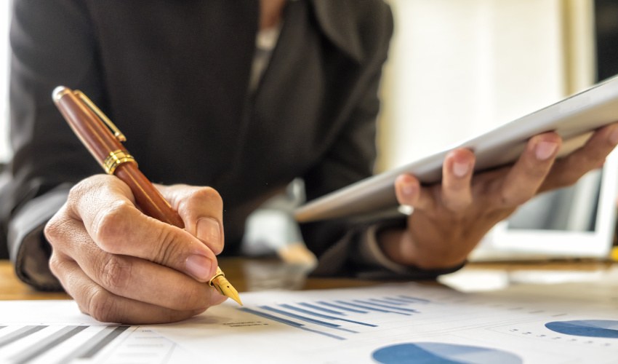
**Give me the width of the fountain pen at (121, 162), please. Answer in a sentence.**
It measures about 1.3 cm.

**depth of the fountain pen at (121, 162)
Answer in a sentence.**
That's 36.0 cm.

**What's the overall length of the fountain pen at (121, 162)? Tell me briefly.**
Roughly 13.5 cm at its longest.

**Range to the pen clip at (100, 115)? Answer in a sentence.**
It's roughly 39.1 cm from the lens.

